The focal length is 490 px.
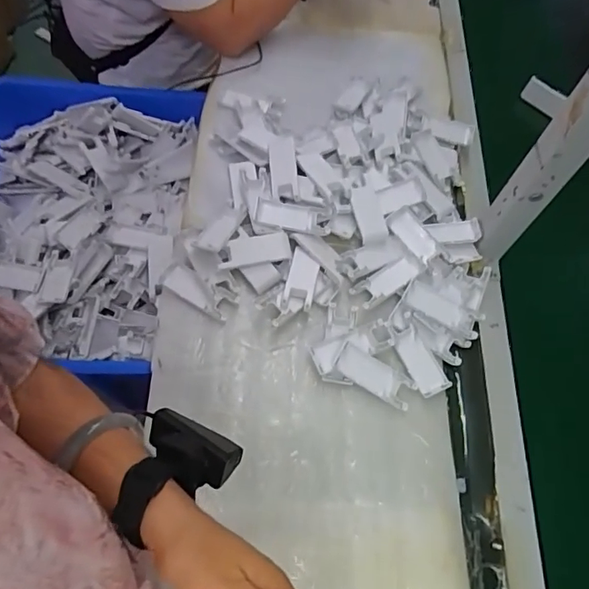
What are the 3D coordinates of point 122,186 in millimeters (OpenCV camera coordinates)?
(-304, -191, 866)

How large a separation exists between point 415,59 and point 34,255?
2.342 feet

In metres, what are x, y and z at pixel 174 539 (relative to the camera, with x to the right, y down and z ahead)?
(-0.074, 0.150, 0.302)

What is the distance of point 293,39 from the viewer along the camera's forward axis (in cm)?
91.6

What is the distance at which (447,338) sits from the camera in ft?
2.066

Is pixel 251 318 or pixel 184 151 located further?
pixel 184 151

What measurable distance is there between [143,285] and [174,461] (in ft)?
1.519

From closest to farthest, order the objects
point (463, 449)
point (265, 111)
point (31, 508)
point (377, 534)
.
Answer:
point (31, 508), point (377, 534), point (463, 449), point (265, 111)

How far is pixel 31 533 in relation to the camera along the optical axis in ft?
0.788

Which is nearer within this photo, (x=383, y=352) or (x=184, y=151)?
(x=383, y=352)

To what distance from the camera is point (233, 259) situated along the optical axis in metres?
0.643

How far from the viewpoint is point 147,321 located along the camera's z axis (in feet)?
2.347

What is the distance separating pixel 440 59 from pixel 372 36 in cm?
14.4

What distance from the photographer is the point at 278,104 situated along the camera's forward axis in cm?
79.1

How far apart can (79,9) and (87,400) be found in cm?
84.2

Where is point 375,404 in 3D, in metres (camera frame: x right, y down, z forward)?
(0.097, 0.132, 0.588)

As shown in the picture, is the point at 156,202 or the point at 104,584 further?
the point at 156,202

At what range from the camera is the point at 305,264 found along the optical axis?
0.650 metres

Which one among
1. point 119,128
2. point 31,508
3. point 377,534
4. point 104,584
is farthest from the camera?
point 119,128

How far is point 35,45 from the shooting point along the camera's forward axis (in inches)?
57.87

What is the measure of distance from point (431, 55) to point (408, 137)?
0.725 ft

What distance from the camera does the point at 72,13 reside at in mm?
928

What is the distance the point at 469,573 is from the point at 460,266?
0.367 m
